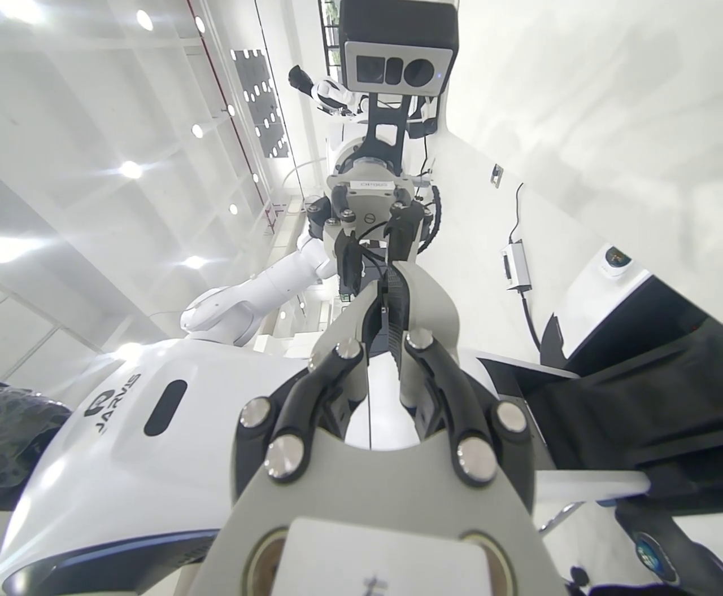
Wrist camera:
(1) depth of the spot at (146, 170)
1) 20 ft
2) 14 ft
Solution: 2)
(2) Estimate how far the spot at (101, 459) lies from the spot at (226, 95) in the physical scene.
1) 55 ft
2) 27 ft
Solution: 2)
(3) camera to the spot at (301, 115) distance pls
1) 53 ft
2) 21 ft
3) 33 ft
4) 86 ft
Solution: 2)
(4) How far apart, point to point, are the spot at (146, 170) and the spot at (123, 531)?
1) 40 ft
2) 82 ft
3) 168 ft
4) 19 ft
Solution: 4)
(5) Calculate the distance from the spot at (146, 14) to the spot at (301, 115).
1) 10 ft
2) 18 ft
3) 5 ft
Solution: 1)
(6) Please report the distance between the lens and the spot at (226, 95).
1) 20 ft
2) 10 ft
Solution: 1)
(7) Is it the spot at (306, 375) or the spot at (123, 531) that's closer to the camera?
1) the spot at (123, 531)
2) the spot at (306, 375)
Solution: 2)
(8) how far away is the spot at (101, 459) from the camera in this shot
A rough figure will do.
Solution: 1 ft
